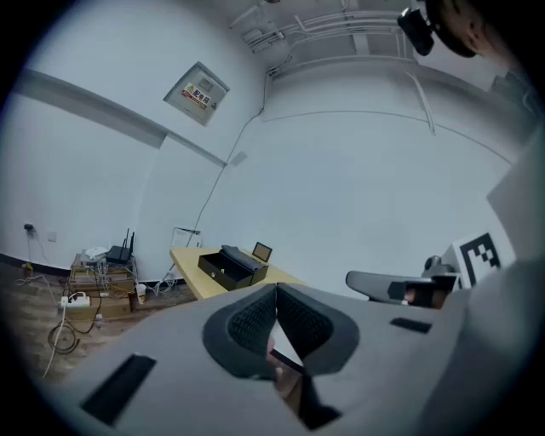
1. quick check: the surface at x=304, y=278 or the box at x=232, y=266 closer to cam? Return JSON.
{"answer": "box at x=232, y=266"}
2. Check whether the distance from the camera to the surface at x=334, y=149 exceeds 2000 millimetres. Return JSON.
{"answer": false}
3. Can you tell me which is farther away, the surface at x=266, y=202 or the surface at x=290, y=312? Return JSON.
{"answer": "surface at x=266, y=202"}
4. Tell me if the surface at x=303, y=226 is beyond 2000 millimetres from the camera. Return JSON.
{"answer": false}
